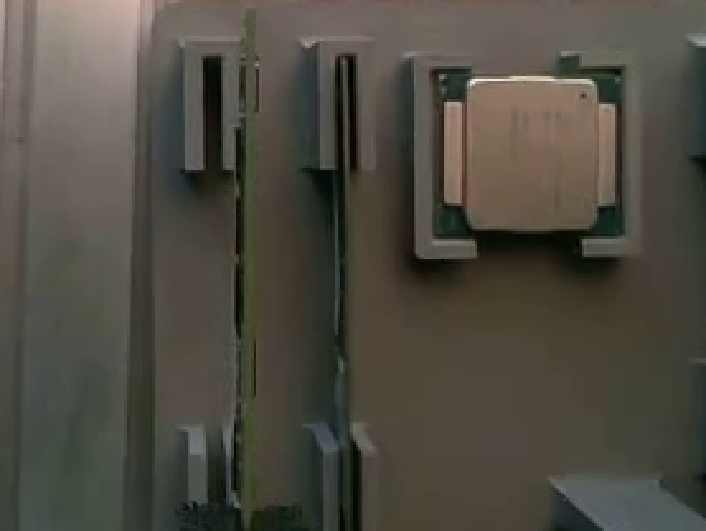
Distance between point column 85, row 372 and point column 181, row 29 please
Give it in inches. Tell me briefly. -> Estimated: 4.1 inches.
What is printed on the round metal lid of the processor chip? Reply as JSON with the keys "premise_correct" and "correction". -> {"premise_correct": false, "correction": "The chip's metal lid is roughly square, not round, and any markings on it are too faint to read."}
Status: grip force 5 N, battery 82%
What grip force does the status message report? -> 5 N
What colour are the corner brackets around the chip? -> The corner brackets are grey.
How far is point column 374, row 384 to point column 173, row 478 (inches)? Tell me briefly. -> ~2.5 inches
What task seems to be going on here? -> handling thin circuit boards at slotted holders
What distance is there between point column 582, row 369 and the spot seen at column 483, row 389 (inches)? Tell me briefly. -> Just about 1.2 inches.
